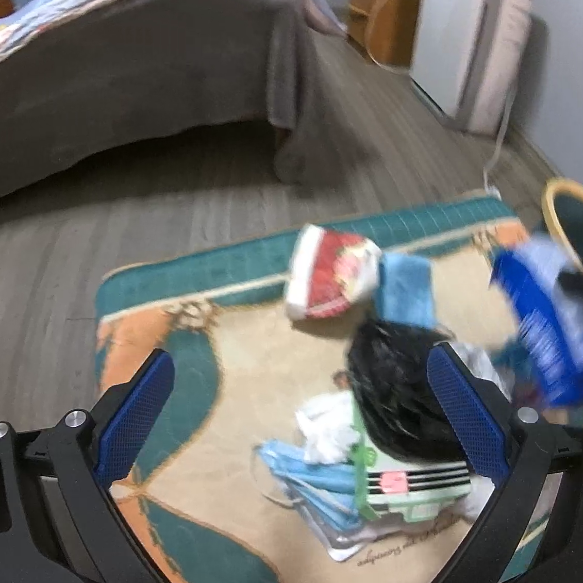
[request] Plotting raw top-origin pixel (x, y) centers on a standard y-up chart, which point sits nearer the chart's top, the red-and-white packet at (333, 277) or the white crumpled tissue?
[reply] The white crumpled tissue
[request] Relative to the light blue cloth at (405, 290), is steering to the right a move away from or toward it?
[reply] Toward
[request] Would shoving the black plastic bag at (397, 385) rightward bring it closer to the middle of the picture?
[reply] No
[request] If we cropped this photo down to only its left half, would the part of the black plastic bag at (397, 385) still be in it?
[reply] No
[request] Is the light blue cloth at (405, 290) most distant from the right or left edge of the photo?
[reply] Left
